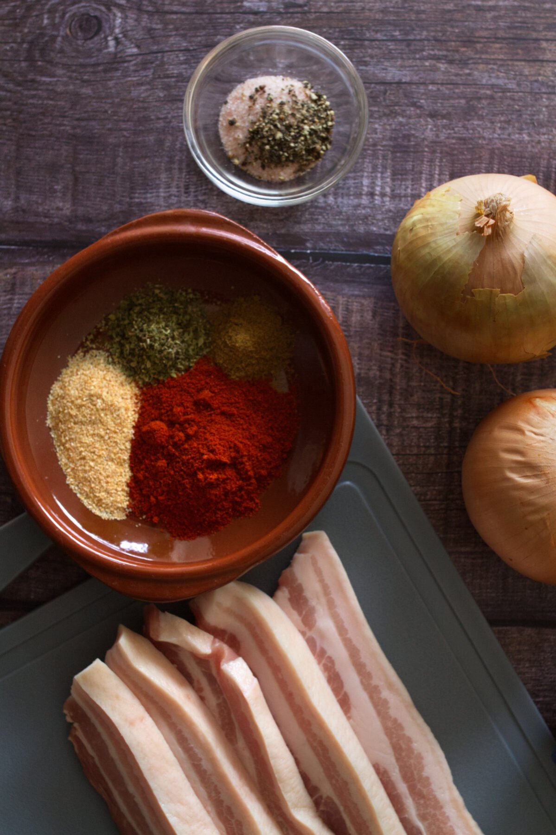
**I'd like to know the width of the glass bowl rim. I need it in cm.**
7.7

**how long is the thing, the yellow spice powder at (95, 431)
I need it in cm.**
6.6

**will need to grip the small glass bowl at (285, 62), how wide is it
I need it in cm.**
7.6

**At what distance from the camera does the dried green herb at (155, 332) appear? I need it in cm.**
39.9

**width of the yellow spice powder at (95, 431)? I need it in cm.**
3.3

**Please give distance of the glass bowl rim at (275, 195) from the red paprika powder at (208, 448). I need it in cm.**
11.5

